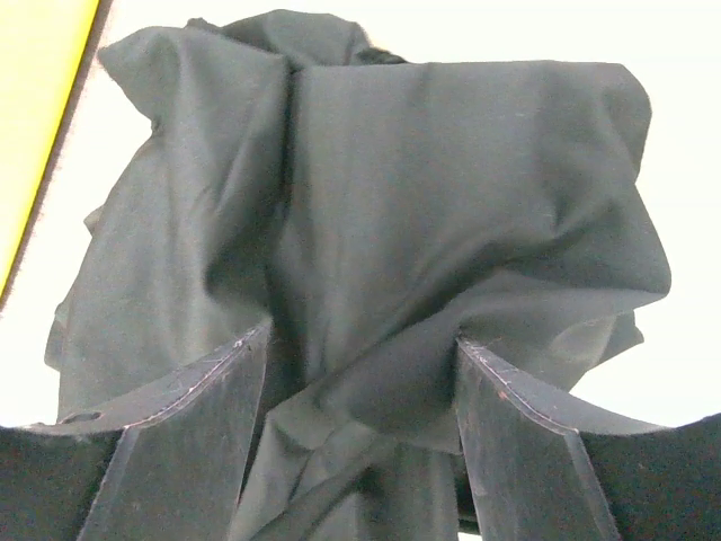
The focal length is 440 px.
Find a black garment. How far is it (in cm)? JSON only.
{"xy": [381, 211], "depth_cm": 19.5}
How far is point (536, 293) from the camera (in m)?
0.176
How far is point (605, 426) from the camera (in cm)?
7.9
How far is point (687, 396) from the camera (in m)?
0.233
